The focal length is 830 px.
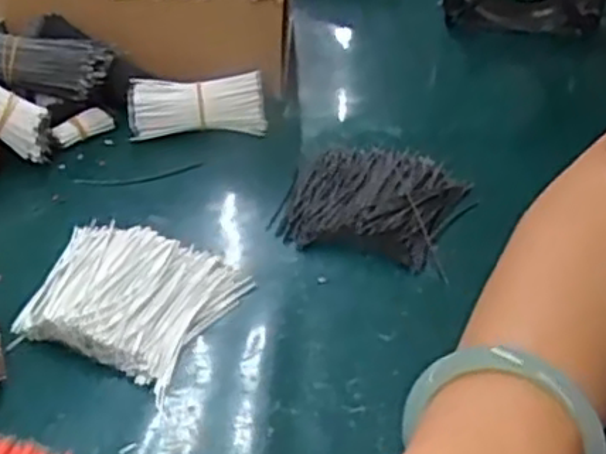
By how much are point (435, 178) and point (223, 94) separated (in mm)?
146

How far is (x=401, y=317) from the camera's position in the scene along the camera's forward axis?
1.390 ft

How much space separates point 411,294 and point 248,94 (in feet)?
0.60

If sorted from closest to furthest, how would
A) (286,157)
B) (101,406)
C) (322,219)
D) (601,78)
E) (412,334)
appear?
(101,406)
(412,334)
(322,219)
(286,157)
(601,78)

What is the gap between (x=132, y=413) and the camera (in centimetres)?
36.8

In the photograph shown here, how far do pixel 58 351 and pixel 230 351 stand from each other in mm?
82

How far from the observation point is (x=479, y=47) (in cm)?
69.9

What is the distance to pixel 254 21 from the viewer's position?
21.59 inches

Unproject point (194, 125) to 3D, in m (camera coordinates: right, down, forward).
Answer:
(-0.072, -0.068, 0.543)

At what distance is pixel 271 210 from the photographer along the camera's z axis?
19.24 inches

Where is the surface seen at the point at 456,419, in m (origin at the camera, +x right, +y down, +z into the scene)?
(0.051, 0.065, 0.302)

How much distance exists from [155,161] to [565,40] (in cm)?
37.1

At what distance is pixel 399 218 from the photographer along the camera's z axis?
46.8 cm

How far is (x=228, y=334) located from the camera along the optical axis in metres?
0.40

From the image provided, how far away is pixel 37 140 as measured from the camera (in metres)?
0.50

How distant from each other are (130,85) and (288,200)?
136 millimetres

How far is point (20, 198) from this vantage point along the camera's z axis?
1.603 ft

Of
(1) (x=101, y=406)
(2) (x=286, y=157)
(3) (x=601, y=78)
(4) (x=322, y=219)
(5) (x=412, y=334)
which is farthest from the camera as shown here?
(3) (x=601, y=78)

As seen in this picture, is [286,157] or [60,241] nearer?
[60,241]

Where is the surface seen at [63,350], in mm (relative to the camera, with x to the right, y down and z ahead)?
(-115, 59, 392)

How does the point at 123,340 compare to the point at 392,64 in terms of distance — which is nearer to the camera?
the point at 123,340

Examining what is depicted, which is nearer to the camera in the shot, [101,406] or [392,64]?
[101,406]

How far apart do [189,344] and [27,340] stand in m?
0.08
